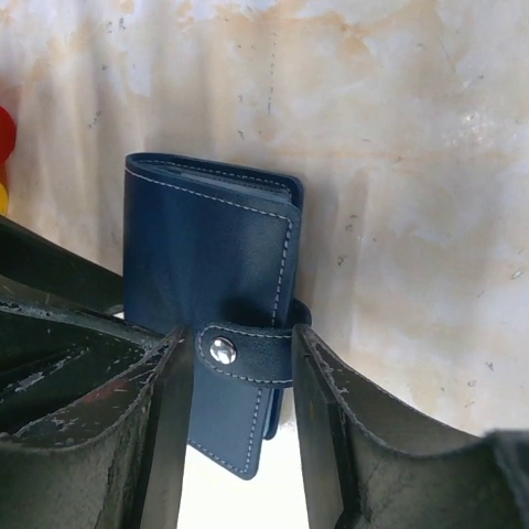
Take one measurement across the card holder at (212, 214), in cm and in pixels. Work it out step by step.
True size ≈ 11.2 cm
Opposite edges: (217, 162), (217, 462)
Apparent size = 462 - 162 = 300 px
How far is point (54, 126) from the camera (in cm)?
21.7
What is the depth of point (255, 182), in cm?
16.2
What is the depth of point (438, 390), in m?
0.152
